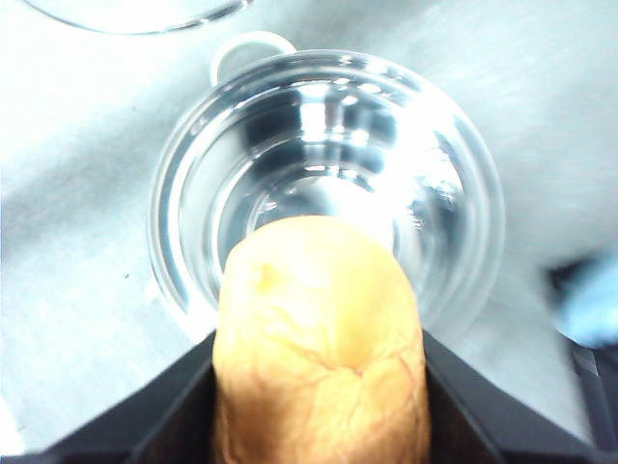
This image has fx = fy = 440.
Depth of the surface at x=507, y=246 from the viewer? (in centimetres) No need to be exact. 43
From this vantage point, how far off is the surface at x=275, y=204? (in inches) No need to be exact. 16
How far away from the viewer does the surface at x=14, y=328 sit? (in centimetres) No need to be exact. 41
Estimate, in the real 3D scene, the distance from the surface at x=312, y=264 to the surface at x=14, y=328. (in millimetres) 434
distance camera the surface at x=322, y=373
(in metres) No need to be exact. 0.08
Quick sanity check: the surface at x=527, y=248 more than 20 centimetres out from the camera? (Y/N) Y
